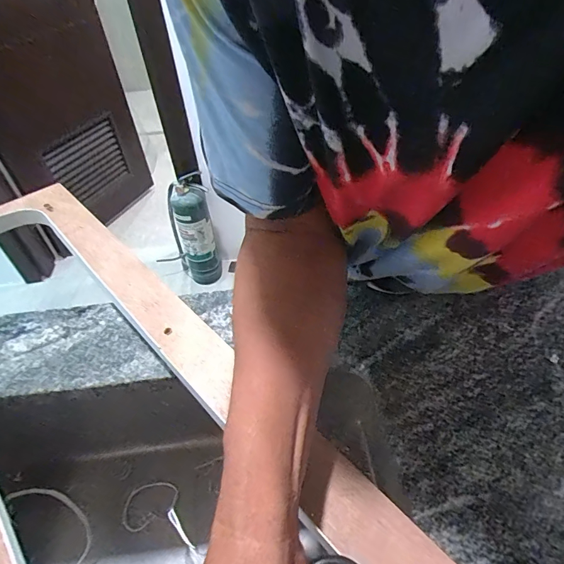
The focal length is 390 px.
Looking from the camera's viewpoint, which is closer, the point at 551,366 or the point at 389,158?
the point at 389,158

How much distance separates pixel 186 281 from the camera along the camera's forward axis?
1.715 metres

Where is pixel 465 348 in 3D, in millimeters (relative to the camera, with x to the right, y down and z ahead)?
(167, 60, 355)

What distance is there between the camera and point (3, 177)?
5.605 feet

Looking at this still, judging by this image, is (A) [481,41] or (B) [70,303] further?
(B) [70,303]

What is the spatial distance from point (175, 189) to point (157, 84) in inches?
13.26

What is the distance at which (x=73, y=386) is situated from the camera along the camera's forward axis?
1.141ft

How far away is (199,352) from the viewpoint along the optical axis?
1.149 feet

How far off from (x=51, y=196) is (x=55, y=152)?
1282 millimetres

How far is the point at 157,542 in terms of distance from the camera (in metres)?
0.448

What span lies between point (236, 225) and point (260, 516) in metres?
1.816

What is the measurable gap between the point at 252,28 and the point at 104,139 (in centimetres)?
189.2

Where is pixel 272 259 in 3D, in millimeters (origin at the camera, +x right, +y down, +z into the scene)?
(-7, -17, 292)

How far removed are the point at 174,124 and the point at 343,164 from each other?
1278 millimetres

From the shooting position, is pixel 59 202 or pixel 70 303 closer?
pixel 59 202

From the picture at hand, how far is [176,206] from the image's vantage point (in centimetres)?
144.0

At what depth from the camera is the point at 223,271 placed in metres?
1.793

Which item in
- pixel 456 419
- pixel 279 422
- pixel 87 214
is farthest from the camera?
pixel 87 214

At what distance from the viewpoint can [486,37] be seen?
160mm

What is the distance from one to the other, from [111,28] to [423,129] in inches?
92.08

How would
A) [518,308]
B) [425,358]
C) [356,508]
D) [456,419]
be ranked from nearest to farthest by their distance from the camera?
[356,508] → [456,419] → [425,358] → [518,308]

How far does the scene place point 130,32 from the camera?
85.37 inches

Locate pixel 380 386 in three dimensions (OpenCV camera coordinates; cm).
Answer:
(8.4, 8.8, 33.2)
